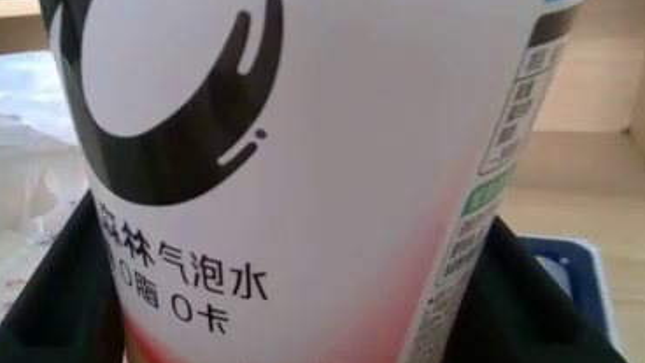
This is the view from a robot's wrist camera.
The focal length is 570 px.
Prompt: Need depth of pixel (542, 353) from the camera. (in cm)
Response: 8.2cm

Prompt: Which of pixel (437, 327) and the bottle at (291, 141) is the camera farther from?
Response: pixel (437, 327)

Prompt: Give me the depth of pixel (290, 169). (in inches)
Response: 2.5in

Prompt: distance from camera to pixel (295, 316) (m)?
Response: 0.073m

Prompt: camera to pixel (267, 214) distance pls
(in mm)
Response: 66mm

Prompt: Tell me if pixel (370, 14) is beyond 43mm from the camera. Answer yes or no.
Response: yes

